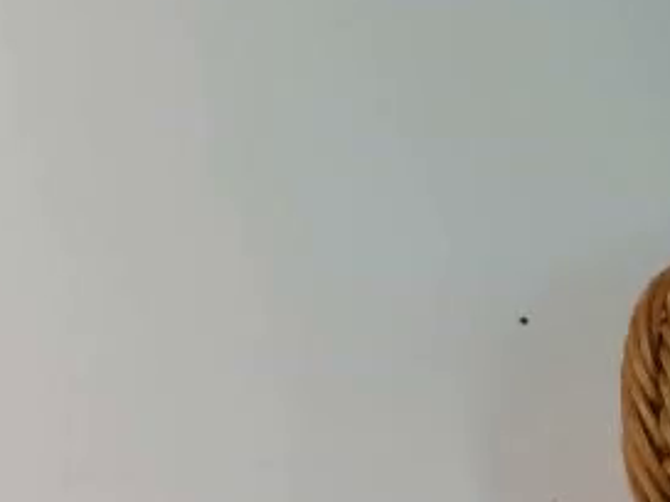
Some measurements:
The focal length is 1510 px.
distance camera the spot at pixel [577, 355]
418mm.

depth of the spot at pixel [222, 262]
430mm.

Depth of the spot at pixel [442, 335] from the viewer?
421mm.

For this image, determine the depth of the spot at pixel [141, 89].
450mm.

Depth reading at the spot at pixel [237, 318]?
424mm.

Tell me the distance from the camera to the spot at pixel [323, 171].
440mm.

